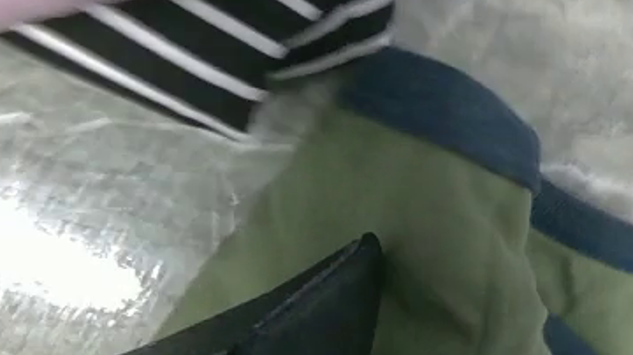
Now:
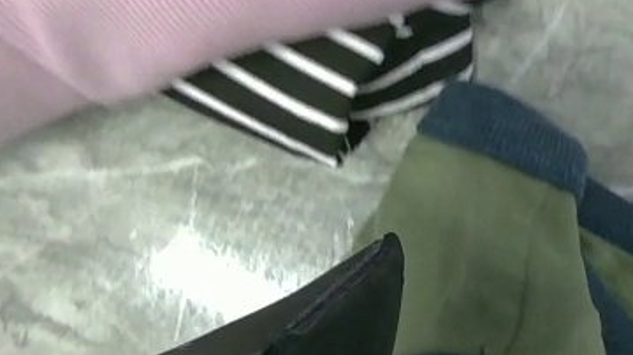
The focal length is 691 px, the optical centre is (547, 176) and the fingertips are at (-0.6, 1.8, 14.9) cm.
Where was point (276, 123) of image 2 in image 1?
[158, 80]
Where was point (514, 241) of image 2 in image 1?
[474, 242]
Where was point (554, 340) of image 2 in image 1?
[515, 345]
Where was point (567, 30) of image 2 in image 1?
out of view
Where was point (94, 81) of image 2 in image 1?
out of view
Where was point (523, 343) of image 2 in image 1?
[487, 353]
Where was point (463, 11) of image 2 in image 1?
out of view
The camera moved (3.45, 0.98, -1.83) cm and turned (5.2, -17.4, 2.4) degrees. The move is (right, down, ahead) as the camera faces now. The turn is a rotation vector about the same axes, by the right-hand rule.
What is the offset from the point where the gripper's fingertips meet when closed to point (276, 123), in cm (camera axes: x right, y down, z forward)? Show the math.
Same point in image 1: (158, 80)
Lens distortion: small
Corrected for the turn = (158, 80) rotated by (-5.2, 17.4, -2.4) degrees = (400, 161)
Disparity in x = 400 - 276 = 124 px
Pixels from centre = 400 - 547 = -147 px
Depth = (focal length · move right - pixels from centre · move ahead) / disparity = (691 · 3.45 - (-147) · (-1.83)) / 124 = (2383.95 - 269.01) / 124 = 2114.94 / 124 = 17.1 cm
Right of the camera = (x - centre x) · depth / focal length = (276 - 547) · 17.1 / 691 = -6.7 cm
Down from the camera = (y - centre y) · depth / focal length = (123 - 176) · 17.1 / 691 = -1.3 cm
Offset = (right, down, depth) - fingertips = (-6.7, -1.3, 17.1) - (-0.6, 1.8, 14.9) = (-6.1, -3.1, 2.2) cm
Between the fingers? no
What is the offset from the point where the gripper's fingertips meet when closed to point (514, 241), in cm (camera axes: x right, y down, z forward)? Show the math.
Same point in image 1: (474, 242)
Lens distortion: small
Corrected for the turn = (474, 242) rotated by (-5.2, 17.4, -2.4) degrees = (691, 307)
Disparity in x = 691 - 514 = 177 px
Pixels from centre = 691 - 547 = 144 px
Depth = (focal length · move right - pixels from centre · move ahead) / disparity = (691 · 3.45 - 144 · (-1.83)) / 177 = (2383.95 - (-263.52)) / 177 = 2647.47 / 177 = 15.0 cm
Right of the camera = (x - centre x) · depth / focal length = (514 - 547) · 15.0 / 691 = -0.7 cm
Down from the camera = (y - centre y) · depth / focal length = (241 - 176) · 15.0 / 691 = 1.4 cm
Offset = (right, down, depth) - fingertips = (-0.7, 1.4, 15.0) - (-0.6, 1.8, 14.9) = (-0.1, -0.4, 0.1) cm
Between the fingers? yes
